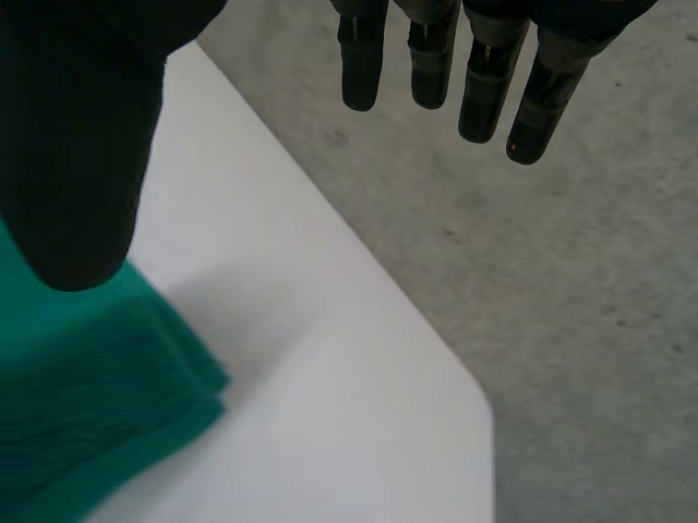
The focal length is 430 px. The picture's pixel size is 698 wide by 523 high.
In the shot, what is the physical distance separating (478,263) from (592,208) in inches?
6.13

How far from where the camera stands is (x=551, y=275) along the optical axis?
0.571m

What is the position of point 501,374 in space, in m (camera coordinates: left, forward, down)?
(-0.229, 0.630, 0.171)

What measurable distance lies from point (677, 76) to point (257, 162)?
1.604 ft

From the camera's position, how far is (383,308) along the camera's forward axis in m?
0.561

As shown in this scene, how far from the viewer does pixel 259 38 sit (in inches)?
23.56

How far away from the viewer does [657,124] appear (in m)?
0.489

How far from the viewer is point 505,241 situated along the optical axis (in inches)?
22.68

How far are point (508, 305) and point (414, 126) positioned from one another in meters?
0.278

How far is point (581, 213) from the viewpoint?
539 millimetres

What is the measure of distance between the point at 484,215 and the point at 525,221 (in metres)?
0.052

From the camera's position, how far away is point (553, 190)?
1.776 feet

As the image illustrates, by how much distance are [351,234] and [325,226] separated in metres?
0.060

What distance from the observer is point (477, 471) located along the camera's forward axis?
0.505 metres

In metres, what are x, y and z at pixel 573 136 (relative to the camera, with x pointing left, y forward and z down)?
(-0.276, 0.518, -0.147)

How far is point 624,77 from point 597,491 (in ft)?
1.905

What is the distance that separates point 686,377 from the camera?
0.557 meters

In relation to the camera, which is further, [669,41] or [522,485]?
[522,485]

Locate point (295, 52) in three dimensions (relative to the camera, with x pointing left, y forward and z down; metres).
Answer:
(0.069, 0.589, -0.283)
